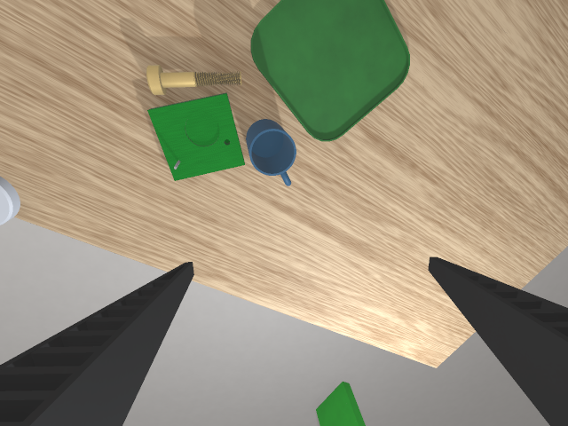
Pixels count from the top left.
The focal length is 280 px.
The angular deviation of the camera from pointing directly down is 28 degrees.
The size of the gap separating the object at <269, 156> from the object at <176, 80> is 0.058 meters.
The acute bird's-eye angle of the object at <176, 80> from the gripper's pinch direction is 0 degrees.
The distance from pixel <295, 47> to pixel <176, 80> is 0.180 meters.
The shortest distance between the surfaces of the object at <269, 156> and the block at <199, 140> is 0.010 meters.
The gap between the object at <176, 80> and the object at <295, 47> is 0.025 meters.
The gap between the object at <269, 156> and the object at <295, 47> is 0.028 meters.
